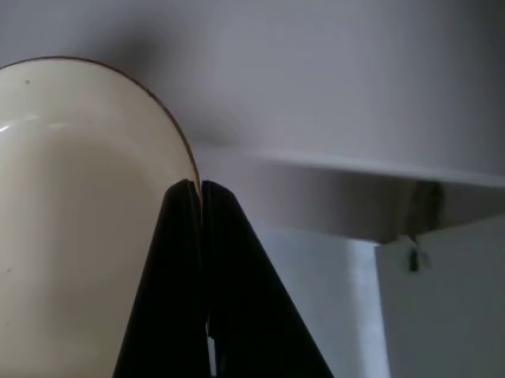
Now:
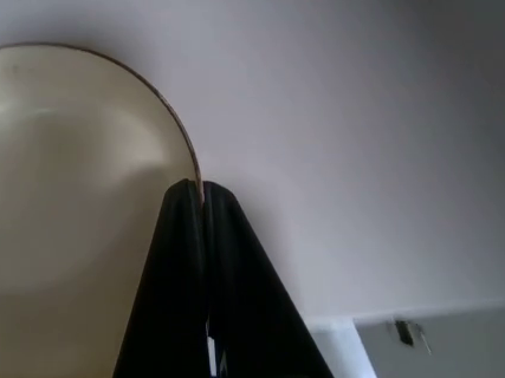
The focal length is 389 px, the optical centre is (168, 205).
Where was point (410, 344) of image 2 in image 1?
[417, 271]
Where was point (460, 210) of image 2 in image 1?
[466, 126]
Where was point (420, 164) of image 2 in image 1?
[451, 94]
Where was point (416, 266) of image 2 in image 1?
[429, 151]
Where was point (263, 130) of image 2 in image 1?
[361, 54]
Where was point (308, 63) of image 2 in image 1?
[401, 20]
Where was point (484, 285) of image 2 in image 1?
[465, 170]
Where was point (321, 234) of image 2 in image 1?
[377, 120]
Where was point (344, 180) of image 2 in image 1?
[401, 93]
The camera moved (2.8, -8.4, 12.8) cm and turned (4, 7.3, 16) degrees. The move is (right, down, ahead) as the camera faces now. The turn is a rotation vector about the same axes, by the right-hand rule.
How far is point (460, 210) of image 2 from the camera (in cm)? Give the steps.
In image 1: (466, 126)
Lens distortion: small
Without the rotation = (466, 126) rotated by (-4, -7.3, -16) degrees = (365, 94)
Shift in y = 94 − 210 = -116 px
Pixels from centre = 94 − 205 = -111 px
Depth = (focal length × move down − pixels from centre × move ahead) ÷ shift = (389 × (-8.4) − (-111) × 12.8) ÷ (-116) = (-3267.6 − (-1420.8)) ÷ (-116) = -1846.8 ÷ (-116) = 15.9 cm
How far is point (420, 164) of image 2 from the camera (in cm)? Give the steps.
In image 1: (451, 94)
Lens distortion: small
Without the rotation = (451, 94) rotated by (-4, -7.3, -16) degrees = (344, 70)
Shift in y = 70 − 164 = -94 px
Pixels from centre = 70 − 205 = -135 px
Depth = (focal length × move down − pixels from centre × move ahead) ÷ shift = (389 × (-8.4) − (-135) × 12.8) ÷ (-94) = (-3267.6 − (-1728)) ÷ (-94) = -1539.6 ÷ (-94) = 16.4 cm
